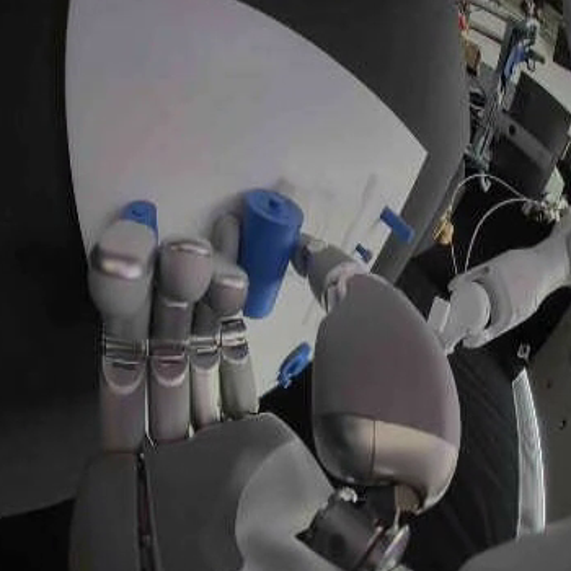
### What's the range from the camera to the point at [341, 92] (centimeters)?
Roughly 12.0 centimeters

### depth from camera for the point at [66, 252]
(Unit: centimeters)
Roughly 6.8 centimeters

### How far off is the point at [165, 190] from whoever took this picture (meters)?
Roughly 0.087 meters

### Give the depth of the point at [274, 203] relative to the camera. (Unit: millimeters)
Roughly 115 millimeters

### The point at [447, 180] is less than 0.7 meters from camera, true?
Yep

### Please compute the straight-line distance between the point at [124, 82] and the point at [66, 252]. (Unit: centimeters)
Roughly 6.6 centimeters

